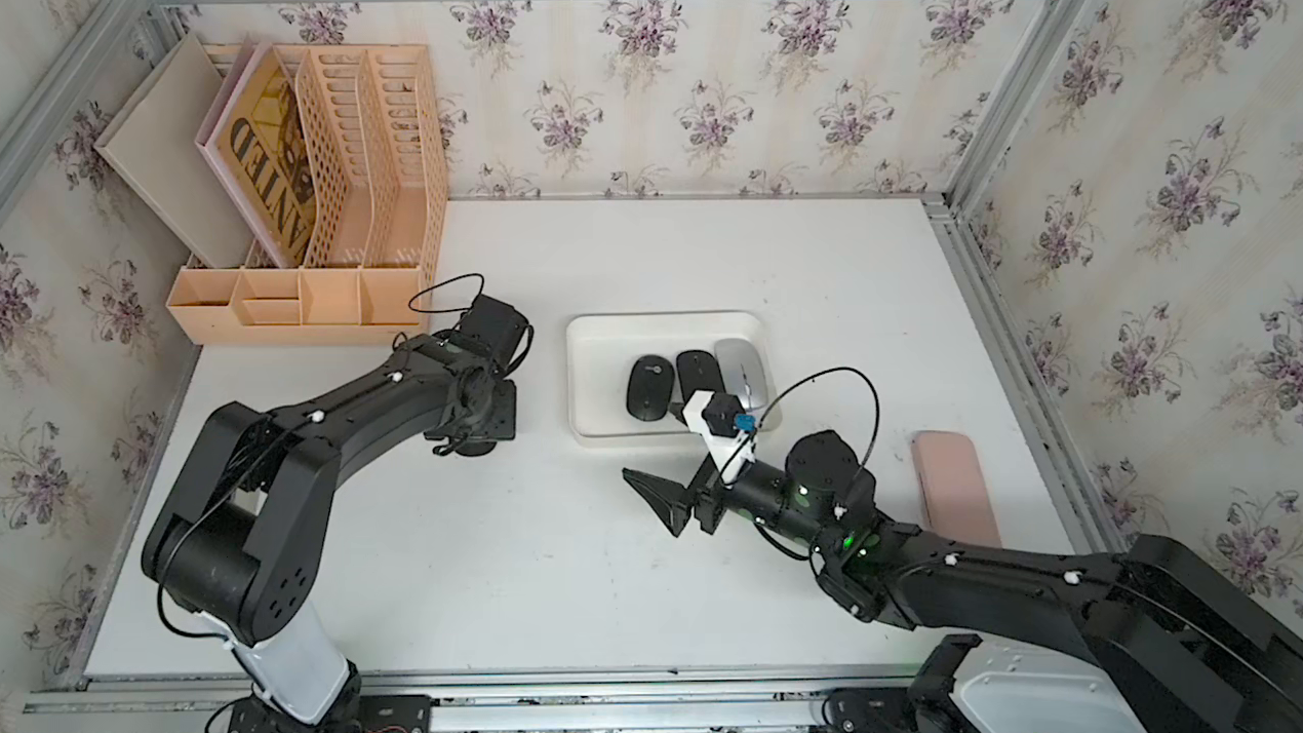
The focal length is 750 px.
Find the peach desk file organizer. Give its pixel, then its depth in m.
(301, 191), 1.066 m
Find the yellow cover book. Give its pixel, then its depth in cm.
(260, 144), 96.6 cm
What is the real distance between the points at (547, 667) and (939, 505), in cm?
48.7
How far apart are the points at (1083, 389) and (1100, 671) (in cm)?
65.6
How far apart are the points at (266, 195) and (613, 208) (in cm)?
53.9
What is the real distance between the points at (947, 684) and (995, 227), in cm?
77.9
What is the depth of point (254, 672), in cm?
55.0
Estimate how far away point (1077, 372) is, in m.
1.01
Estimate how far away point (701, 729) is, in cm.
76.1
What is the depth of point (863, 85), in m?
1.12
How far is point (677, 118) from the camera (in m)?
1.17
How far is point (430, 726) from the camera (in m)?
0.76
